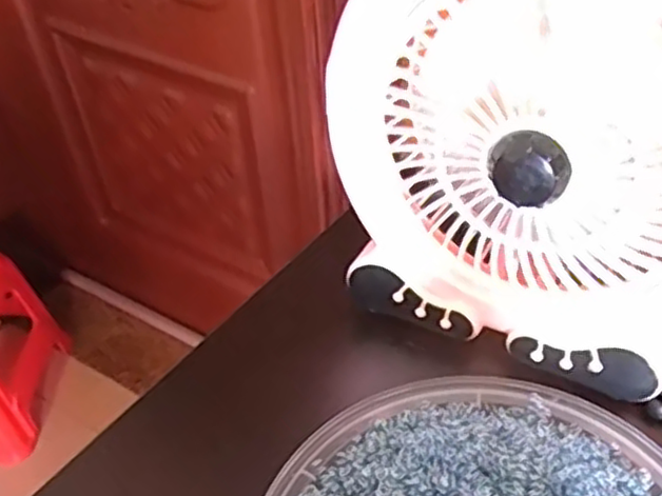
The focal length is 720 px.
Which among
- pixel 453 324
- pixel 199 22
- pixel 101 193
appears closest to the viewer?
pixel 453 324

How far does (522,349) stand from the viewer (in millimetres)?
426

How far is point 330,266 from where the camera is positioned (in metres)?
0.487

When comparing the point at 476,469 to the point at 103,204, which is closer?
the point at 476,469

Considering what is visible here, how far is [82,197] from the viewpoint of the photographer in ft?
4.503

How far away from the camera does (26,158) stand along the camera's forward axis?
4.460ft

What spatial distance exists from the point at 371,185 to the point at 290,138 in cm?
57.8

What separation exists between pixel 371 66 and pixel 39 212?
45.54 inches

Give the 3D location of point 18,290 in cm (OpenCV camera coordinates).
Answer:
(-56.3, 8.0, 131.9)

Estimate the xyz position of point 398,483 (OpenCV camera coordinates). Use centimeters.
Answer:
(3.5, 12.0, 35.4)

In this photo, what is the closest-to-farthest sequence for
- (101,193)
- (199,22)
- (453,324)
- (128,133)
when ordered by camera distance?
(453,324), (199,22), (128,133), (101,193)

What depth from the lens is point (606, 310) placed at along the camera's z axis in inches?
15.60

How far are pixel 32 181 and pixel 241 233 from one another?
445mm

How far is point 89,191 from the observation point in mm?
1360

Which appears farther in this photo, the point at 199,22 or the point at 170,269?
the point at 170,269

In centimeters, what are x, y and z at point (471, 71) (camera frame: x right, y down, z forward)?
(7.7, -9.5, 40.0)

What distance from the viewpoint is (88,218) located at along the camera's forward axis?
1.402 m

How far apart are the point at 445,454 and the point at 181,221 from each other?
1.010m

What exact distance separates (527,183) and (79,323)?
1437 mm

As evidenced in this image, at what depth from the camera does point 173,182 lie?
1204 millimetres

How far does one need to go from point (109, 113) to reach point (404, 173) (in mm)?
855

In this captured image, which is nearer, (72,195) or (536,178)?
(536,178)

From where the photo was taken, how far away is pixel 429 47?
39.3 cm
